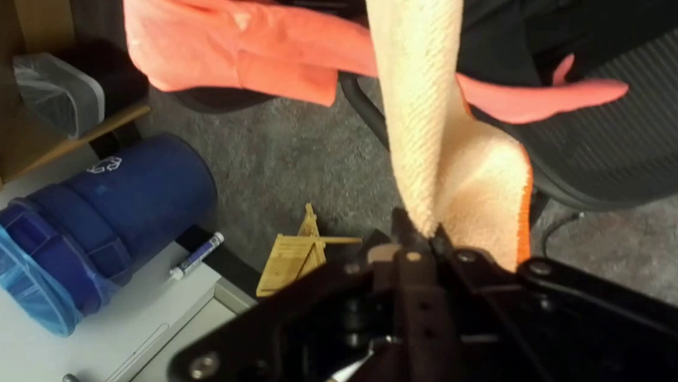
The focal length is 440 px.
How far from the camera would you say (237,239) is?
2.307 metres

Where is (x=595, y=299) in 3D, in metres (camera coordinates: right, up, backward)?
(0.061, -0.026, -0.108)

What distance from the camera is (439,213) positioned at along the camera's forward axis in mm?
154

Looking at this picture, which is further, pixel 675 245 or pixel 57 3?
pixel 57 3

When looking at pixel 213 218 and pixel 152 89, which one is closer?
pixel 152 89

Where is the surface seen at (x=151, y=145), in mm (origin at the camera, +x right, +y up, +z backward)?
(-899, 220, -2108)

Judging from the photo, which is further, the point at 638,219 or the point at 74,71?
the point at 74,71

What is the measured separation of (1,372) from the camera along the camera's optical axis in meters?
1.877

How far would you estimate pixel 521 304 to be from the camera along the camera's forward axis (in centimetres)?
9.9

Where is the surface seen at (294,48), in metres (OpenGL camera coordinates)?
(-0.036, 0.114, -0.353)

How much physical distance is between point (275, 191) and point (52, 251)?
869 mm

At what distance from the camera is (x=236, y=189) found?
6.822ft

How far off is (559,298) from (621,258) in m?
1.356

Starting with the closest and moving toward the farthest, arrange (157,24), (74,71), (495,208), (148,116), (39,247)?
(495,208)
(157,24)
(39,247)
(74,71)
(148,116)

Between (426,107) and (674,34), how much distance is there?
2.044 ft

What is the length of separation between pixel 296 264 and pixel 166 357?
35.64 inches

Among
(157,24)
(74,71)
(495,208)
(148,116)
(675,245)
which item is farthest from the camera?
(148,116)

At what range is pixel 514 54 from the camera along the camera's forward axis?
373mm

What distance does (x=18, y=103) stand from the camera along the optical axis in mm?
1989

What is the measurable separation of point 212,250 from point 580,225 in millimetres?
1804

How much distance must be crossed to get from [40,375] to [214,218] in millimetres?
1009

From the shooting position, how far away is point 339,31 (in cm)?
34.8

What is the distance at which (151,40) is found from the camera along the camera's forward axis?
0.341 m
